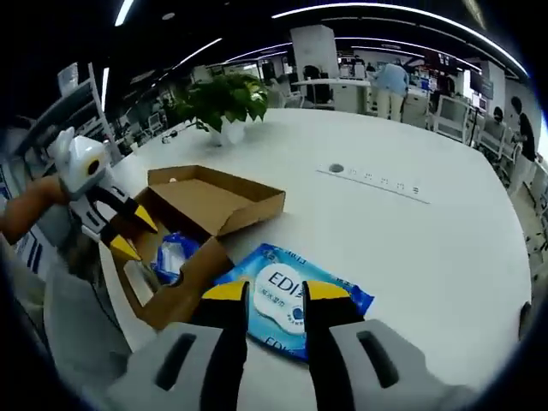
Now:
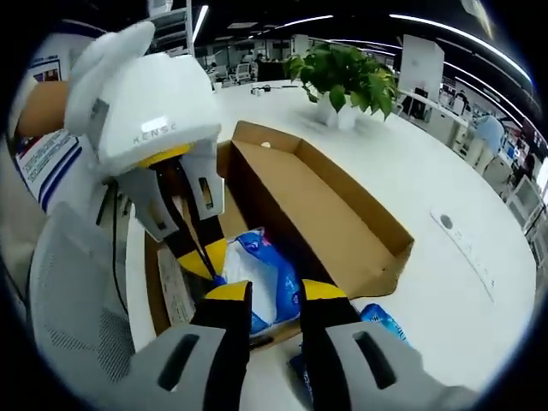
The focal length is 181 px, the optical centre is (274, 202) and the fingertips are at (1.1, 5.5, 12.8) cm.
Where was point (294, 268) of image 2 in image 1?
[198, 242]
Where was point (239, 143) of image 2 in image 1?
[154, 186]
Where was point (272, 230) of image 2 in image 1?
[186, 230]
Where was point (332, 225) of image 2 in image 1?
[216, 208]
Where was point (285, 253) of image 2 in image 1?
[193, 237]
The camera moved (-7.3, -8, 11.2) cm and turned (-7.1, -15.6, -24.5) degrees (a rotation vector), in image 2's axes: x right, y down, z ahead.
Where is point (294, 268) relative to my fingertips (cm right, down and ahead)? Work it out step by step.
Same point in image 1: (198, 242)
Lens distortion: small
Corrected for the turn = (198, 242) rotated by (7.1, 15.6, 24.5) degrees = (246, 195)
Parallax in y = 195 - 268 = -73 px
Pixels from centre = 195 - 202 = -7 px
Depth = (focal length · move down - pixels from centre · move ahead) / parallax = (181 · (-8) - (-7) · 11.2) / (-73) = (-1448 - (-78.4)) / (-73) = -1369.6 / (-73) = 18.8 cm
Right of the camera ≈ 2.1 cm
Down from the camera ≈ 7.2 cm
Offset = (right, down, depth) - fingertips = (2.1, 7.2, 18.8) - (1.1, 5.5, 12.8) = (1.0, 1.7, 6.0) cm
Between the fingers? no
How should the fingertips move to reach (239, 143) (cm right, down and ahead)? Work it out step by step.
Same point in image 1: (154, 186)
Lens distortion: too large to triangulate
Depth by eye ≈ 30.1 cm
Right of the camera ≈ -6.2 cm
Down from the camera ≈ -10.4 cm
Offset = (right, down, depth) - fingertips = (-6.2, -10.4, 30.1) - (1.1, 5.5, 12.8) = (-7.3, -15.9, 17.3) cm
Between the fingers? no
